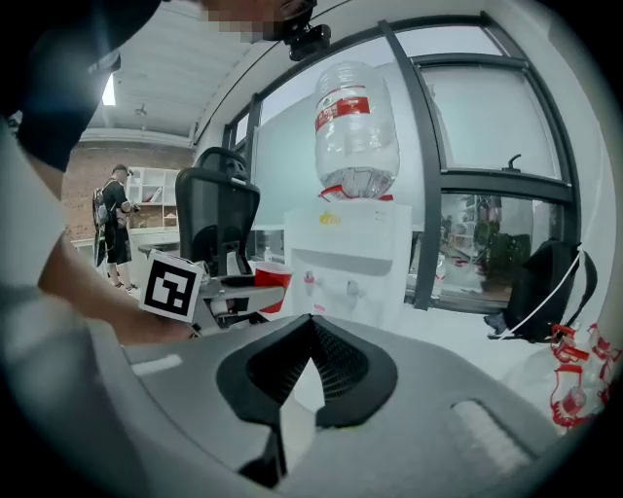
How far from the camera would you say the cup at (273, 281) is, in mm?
227
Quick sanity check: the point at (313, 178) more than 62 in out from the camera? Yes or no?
no
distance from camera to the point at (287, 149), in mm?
1144
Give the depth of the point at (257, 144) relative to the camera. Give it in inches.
54.4
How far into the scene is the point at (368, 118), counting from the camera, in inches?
11.0
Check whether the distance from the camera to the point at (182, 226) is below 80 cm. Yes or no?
yes
